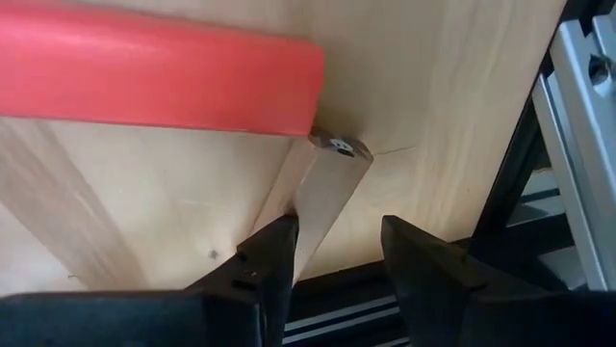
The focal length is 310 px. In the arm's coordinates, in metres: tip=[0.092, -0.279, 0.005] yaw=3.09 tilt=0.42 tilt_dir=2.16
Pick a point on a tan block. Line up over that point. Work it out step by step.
Tan block: pixel (322, 183)
Spot straight below the gripper: (337, 225)
Error right in the image ≈ -0.005 m
Error up in the image ≈ 0.020 m
Image right, in the arm's axes = (cos(yaw), sin(yaw)) = (cos(3.09), sin(3.09)) = (-0.999, 0.052)
Image up, in the arm's axes = (-sin(yaw), cos(yaw)) = (-0.052, -0.999)
Move = error right * image right + error up * image up = -0.005 * (-0.999, 0.052) + 0.020 * (-0.052, -0.999) = (0.004, -0.020) m
Goal = tip + move = (0.092, -0.279) + (0.004, -0.020) = (0.096, -0.299) m
Distance to move = sqrt(0.004^2 + (-0.020)^2) = 0.02040 m
Lined up already (within 0.02 m)? 0.02040 >= 0.02, so no
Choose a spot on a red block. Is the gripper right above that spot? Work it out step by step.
Red block: pixel (154, 82)
Spot straight below the gripper: (337, 225)
Error right in the image ≈ -0.045 m
Error up in the image ≈ 0.056 m
Image right, in the arm's axes = (cos(yaw), sin(yaw)) = (cos(3.09), sin(3.09)) = (-0.999, 0.052)
Image up, in the arm's axes = (-sin(yaw), cos(yaw)) = (-0.052, -0.999)
Move = error right * image right + error up * image up = -0.045 * (-0.999, 0.052) + 0.056 * (-0.052, -0.999) = (0.042, -0.058) m
Goal = tip + move = (0.092, -0.279) + (0.042, -0.058) = (0.134, -0.337) m
Distance to move = sqrt(0.042^2 + (-0.058)^2) = 0.072 m
Lined up (within 0.02 m)? 0.072 >= 0.02, so no
